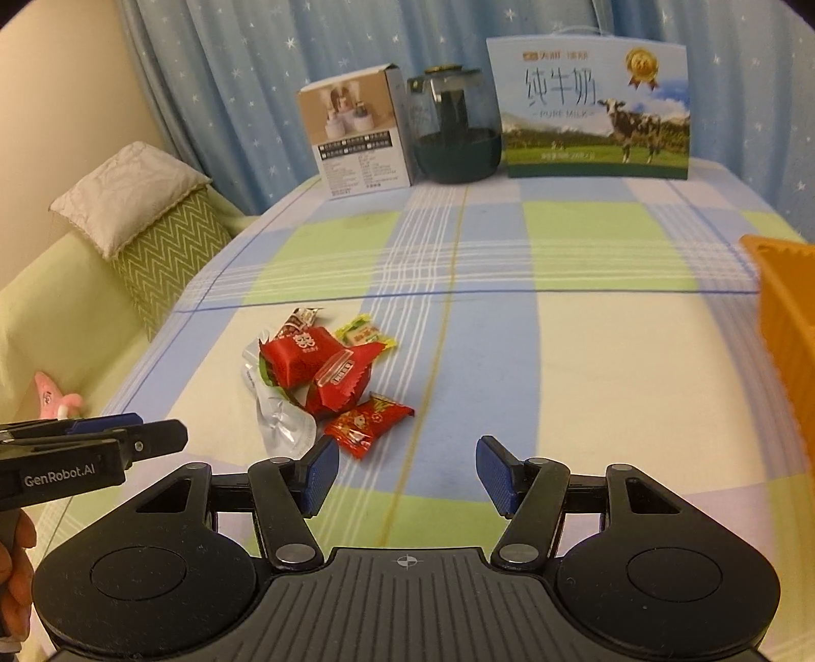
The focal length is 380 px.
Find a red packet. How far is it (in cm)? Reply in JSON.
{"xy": [370, 425], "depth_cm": 21.7}
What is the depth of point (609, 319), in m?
0.253
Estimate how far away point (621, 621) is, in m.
0.037
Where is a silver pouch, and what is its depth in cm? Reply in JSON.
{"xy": [283, 425], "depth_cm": 23.9}
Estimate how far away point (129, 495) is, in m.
0.231
